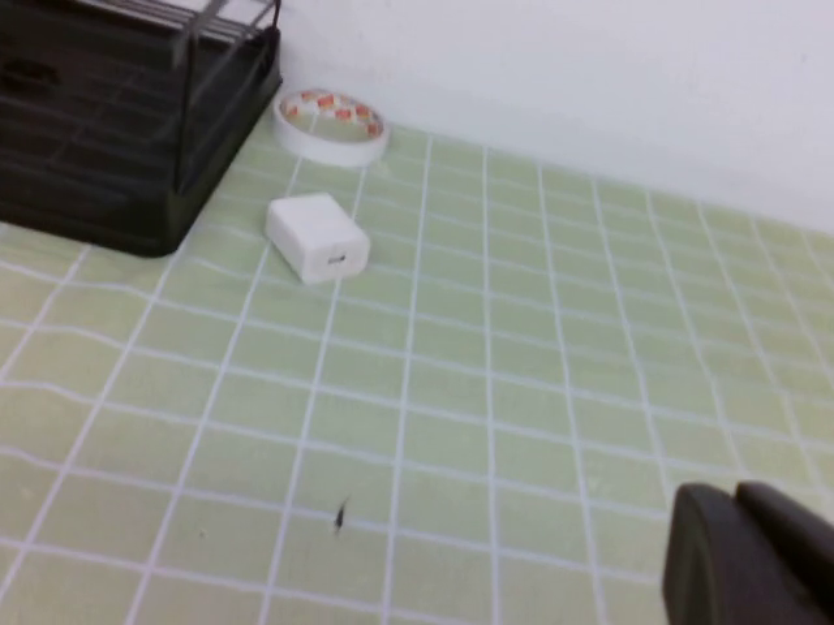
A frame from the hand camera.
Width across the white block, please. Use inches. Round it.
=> 2 inches.
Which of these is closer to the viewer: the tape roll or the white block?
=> The white block.
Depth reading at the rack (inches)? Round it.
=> 23 inches.
